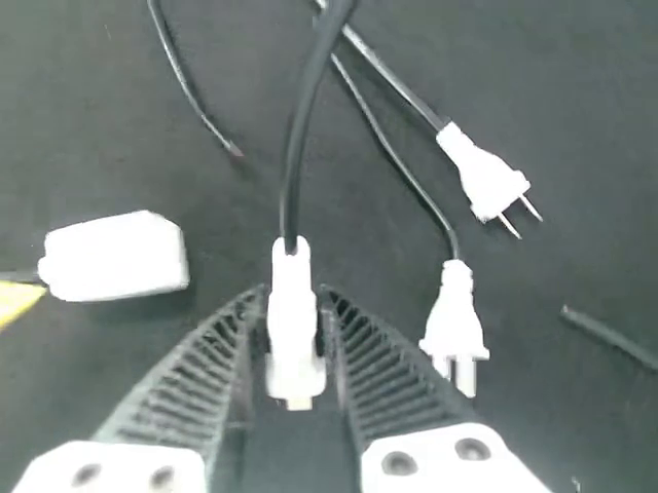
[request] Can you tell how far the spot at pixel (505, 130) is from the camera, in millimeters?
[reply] Maybe 213 millimeters.
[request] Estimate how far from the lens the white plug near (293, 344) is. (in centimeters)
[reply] Estimated at 12.0 centimeters.
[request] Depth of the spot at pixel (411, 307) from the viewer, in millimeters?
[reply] Depth: 201 millimeters.
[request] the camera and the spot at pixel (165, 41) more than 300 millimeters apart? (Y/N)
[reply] N
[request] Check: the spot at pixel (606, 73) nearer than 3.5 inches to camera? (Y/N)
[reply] N
